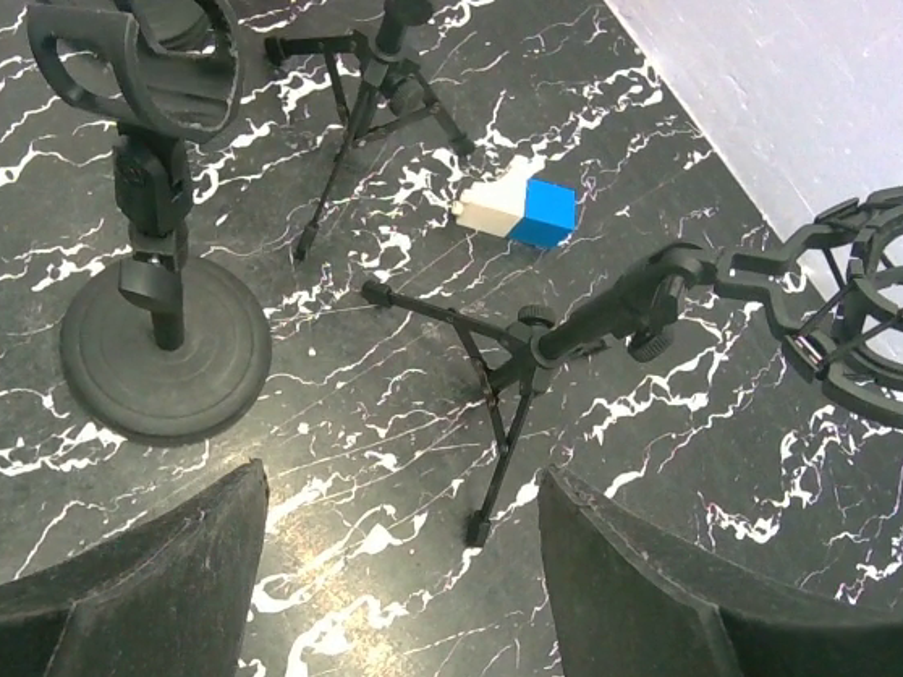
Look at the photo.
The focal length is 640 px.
If the tripod stand at (390, 72) were picked up and set down at the blue-and-white block at (526, 209), it would have traveled across the image to the right.
Vertical direction of the tripod stand at (390, 72) from the blue-and-white block at (526, 209) in the frame: up
Left/right direction to push the blue-and-white block at (526, 209) to the round-base stand at (164, 397): left.
